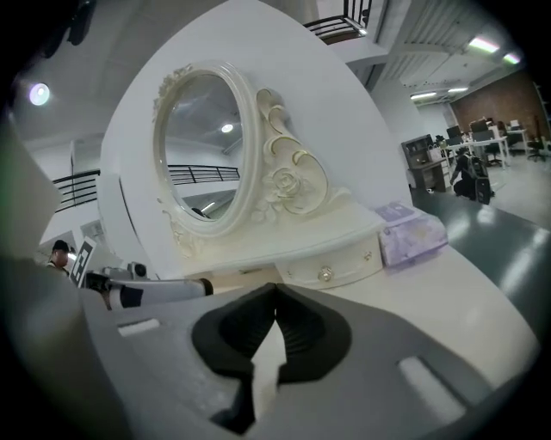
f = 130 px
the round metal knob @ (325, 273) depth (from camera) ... 7.3 in.
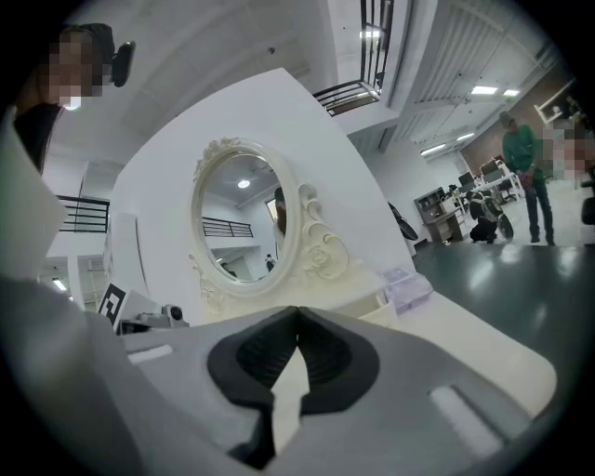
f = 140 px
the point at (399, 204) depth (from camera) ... 109.0 in.
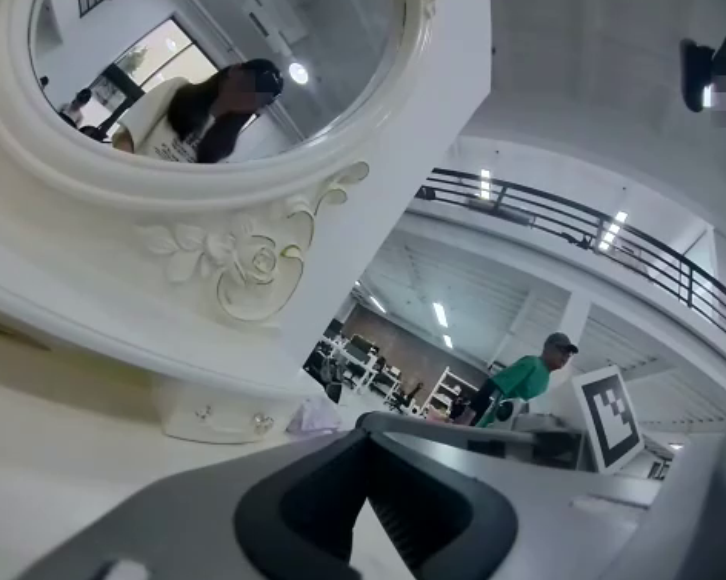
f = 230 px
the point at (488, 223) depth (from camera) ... 91.8 in.
